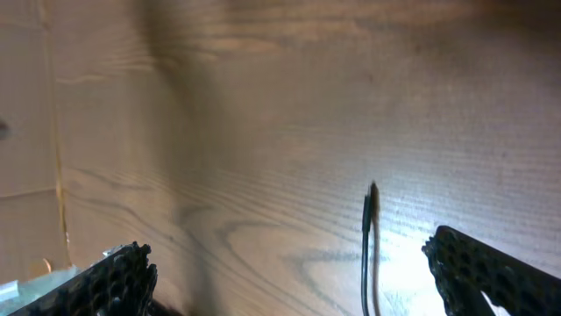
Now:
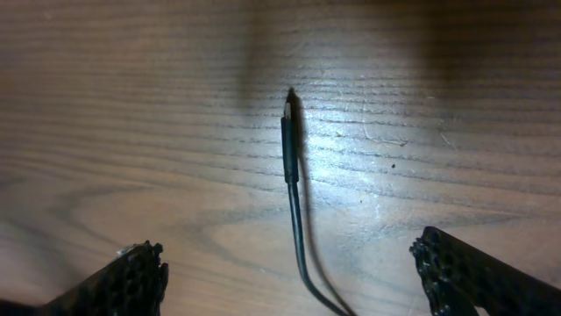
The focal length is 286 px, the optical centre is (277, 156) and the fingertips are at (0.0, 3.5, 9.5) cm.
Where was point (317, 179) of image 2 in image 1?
[382, 239]
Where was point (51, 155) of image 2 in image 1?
[234, 196]
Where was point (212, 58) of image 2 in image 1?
[336, 161]
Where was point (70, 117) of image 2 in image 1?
[255, 178]
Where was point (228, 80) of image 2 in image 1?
[341, 172]
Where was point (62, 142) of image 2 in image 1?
[244, 190]
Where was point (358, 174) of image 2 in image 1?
[407, 238]
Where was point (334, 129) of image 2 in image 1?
[395, 207]
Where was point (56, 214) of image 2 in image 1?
[218, 234]
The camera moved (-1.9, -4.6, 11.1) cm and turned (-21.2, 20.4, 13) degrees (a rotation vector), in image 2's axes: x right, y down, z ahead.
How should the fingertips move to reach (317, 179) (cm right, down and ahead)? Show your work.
Same point in image 1: (382, 239)
Lens distortion: small
Without the rotation = (382, 239) rotated by (21.2, -20.4, -13) degrees = (277, 117)
Shift in y = 117 - 179 = -62 px
Pixels from centre = 117 - 156 = -39 px
Depth = (focal length × move down - pixels from centre × move ahead) / shift = (286 × (-4.6) - (-39) × 11.1) / (-62) = (-1315.6 - (-432.9)) / (-62) = -882.7 / (-62) = 14.2 cm
Right of the camera = (x - centre x) × depth / focal length = (317 - 277) × 14.2 / 286 = 2.0 cm
Down from the camera = (y - centre y) × depth / focal length = (179 - 156) × 14.2 / 286 = 1.1 cm
From the fingertips = (right, down, depth) - fingertips = (2.0, 1.1, 14.2) - (0.0, 3.5, 9.5) = (2.0, -2.4, 4.7) cm
Between the fingers? no
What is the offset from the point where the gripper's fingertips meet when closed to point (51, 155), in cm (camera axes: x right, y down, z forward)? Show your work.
Same point in image 1: (234, 196)
Lens distortion: small
Without the rotation = (234, 196) rotated by (21.2, -20.4, -13) degrees = (117, 110)
Shift in x = 117 - 51 = 66 px
Pixels from centre = 117 - 277 = -160 px
Depth = (focal length × move right - pixels from centre × move ahead) / shift = (286 × (-1.9) - (-160) × 11.1) / 66 = (-543.4 - (-1776)) / 66 = 1232.6 / 66 = 18.7 cm
Right of the camera ≈ -15.0 cm
Down from the camera ≈ -0.1 cm
From the fingertips = (right, down, depth) - fingertips = (-15.0, -0.1, 18.7) - (0.0, 3.5, 9.5) = (-15.0, -3.6, 9.2) cm
Between the fingers? no
